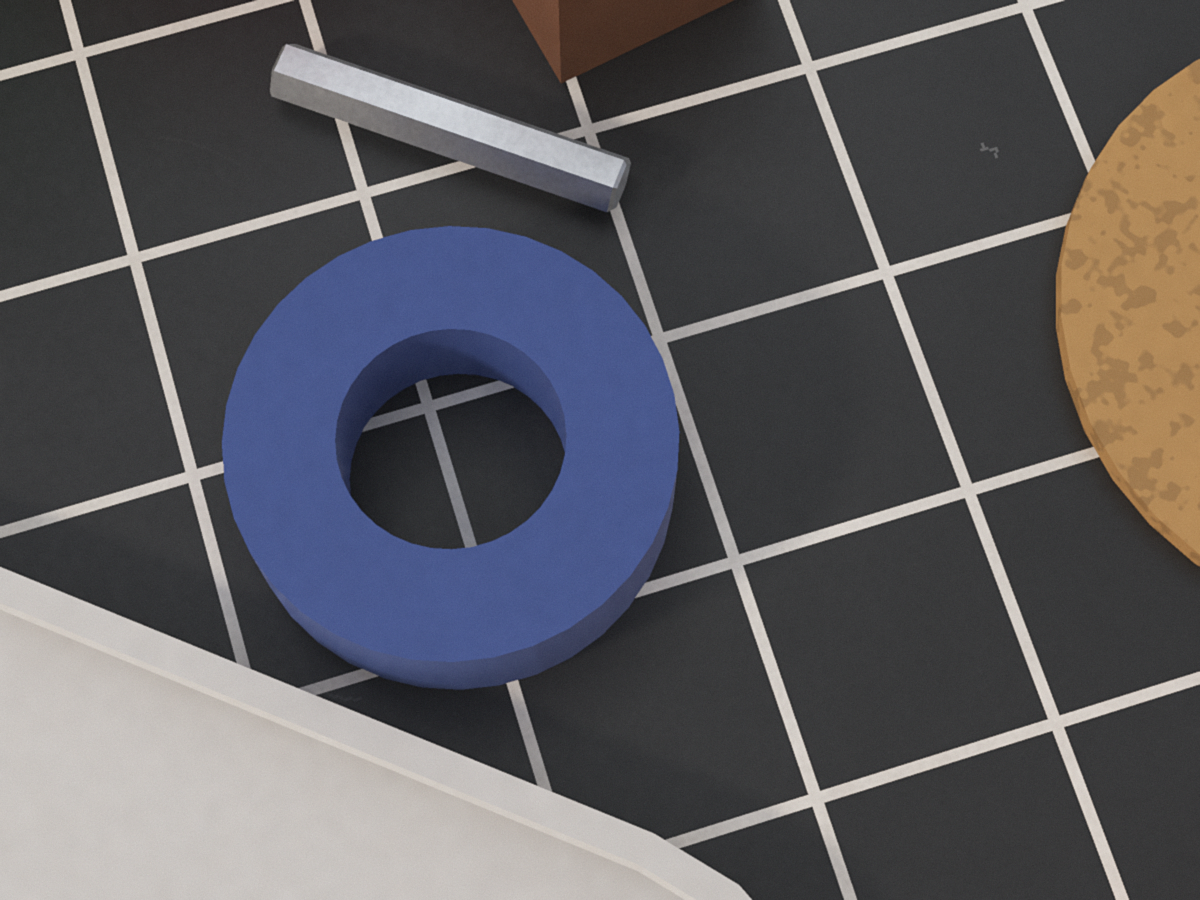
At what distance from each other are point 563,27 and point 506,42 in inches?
0.82

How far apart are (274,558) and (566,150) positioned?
0.254 feet

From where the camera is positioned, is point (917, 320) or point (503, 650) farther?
point (917, 320)

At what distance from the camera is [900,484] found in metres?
0.323

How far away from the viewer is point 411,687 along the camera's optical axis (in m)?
0.314

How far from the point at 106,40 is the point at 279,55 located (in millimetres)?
30

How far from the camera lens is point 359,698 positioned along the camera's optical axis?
31.4 cm

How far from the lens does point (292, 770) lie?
1.009ft

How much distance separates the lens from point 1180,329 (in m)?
0.326

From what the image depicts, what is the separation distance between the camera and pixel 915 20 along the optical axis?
34.6 centimetres

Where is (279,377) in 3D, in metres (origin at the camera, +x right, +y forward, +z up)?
(-0.045, 0.308, 0.010)

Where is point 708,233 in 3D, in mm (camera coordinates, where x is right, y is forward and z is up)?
(16, 335, 33)

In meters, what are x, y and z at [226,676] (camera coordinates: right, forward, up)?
(-0.051, 0.304, -0.031)

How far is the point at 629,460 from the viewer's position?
0.304 meters

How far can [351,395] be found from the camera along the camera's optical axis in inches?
12.21

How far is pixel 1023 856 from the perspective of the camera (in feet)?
1.008

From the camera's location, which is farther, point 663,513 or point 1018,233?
point 1018,233

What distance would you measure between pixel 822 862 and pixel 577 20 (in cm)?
12.7

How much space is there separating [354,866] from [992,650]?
9.5 centimetres

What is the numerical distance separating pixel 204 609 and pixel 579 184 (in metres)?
0.083

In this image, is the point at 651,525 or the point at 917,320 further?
the point at 917,320
